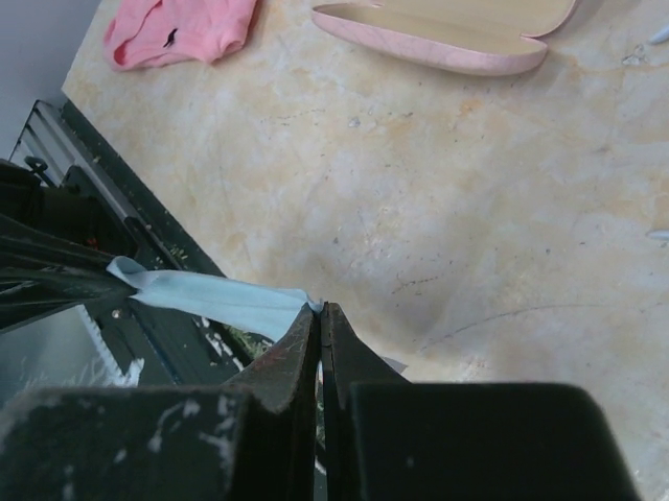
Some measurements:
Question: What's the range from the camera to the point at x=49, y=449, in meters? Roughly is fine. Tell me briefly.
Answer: Relative to the camera, the point at x=49, y=449 sits at a depth of 0.03 m.

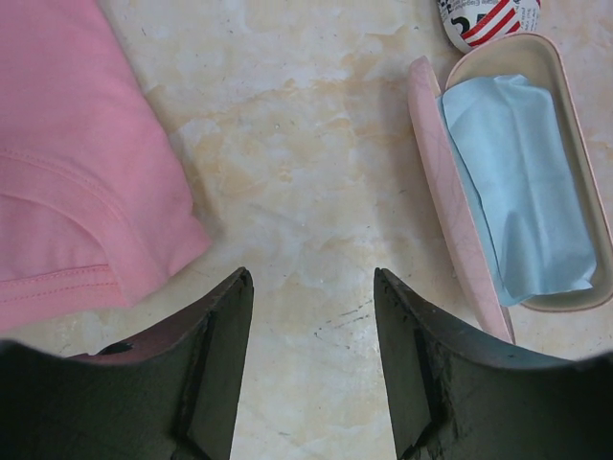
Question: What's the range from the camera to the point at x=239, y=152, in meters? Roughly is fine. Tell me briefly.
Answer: Relative to the camera, the point at x=239, y=152 sits at a depth of 0.21 m.

